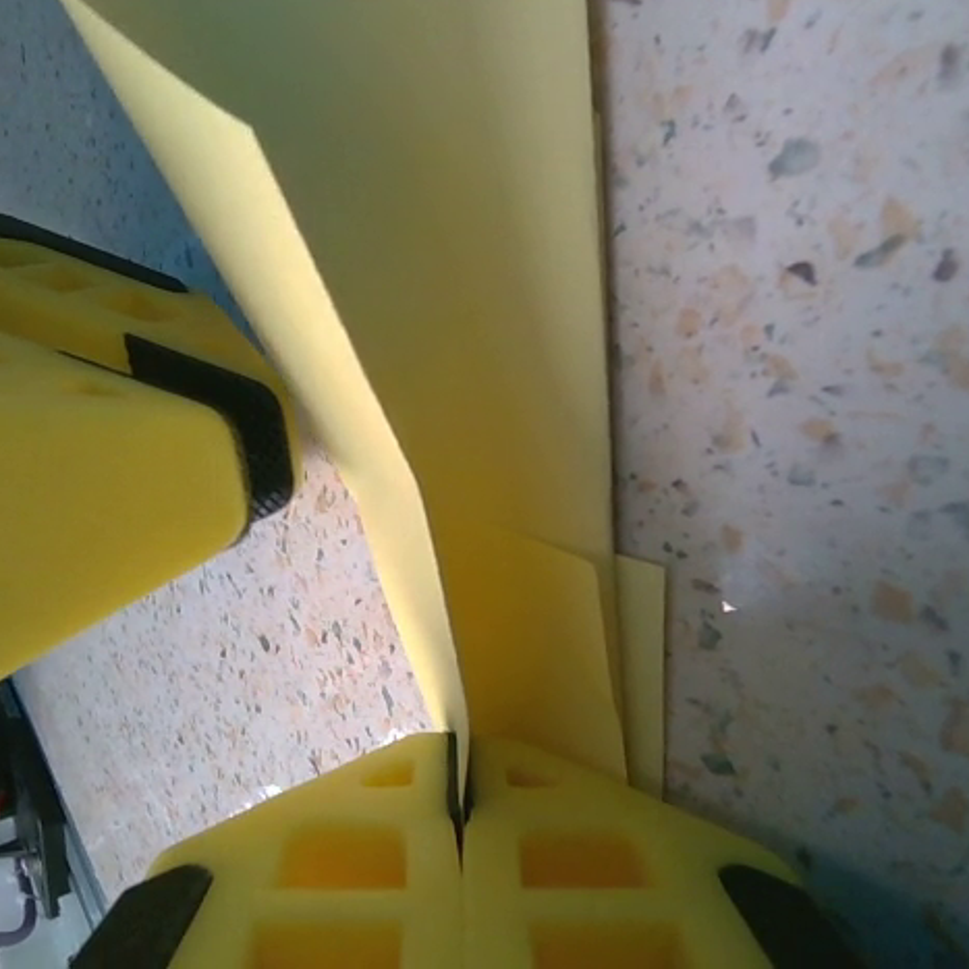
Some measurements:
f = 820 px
Q: What's the along-axis gap between the gripper tips and the yellow paper near 372,148? Use millimeters.
A: 18
Q: camera image wise should i go up or down to be aiming at the yellow paper near 372,148
A: up
Q: Looking at the image, how far left or right of the fingertips is the yellow paper near 372,148? Use millimeters. Use signs: + is right.
A: -9
